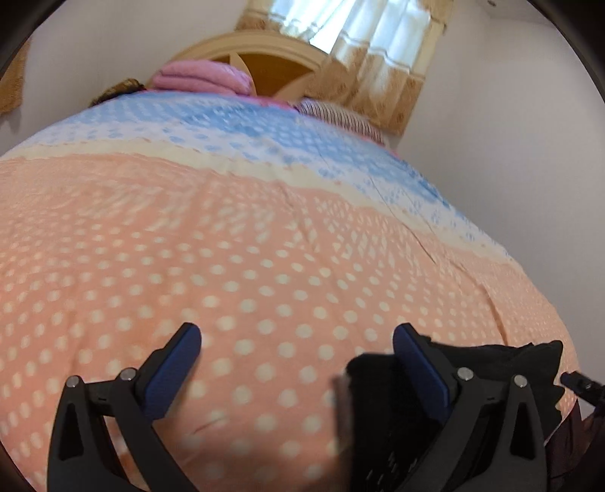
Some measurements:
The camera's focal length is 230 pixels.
**distance camera point x=318, y=189
A rough figure will do. Tell me briefly.**
Maybe 33 centimeters.

**How far back from the lens is point x=151, y=188? A rough figure will do. Tell me briefly.**
22 centimeters from the camera.

**closest to cam between point x=314, y=183 and point x=252, y=441? Tell me briefly.**
That's point x=252, y=441.

**From the camera, how far is point x=438, y=342? A rough figure will do. Tell me briefly.**
16 centimeters or so.

**Which is nearer to the camera, would you say: point x=275, y=67 or point x=135, y=168? Tell me briefly.**
The closer one is point x=135, y=168.

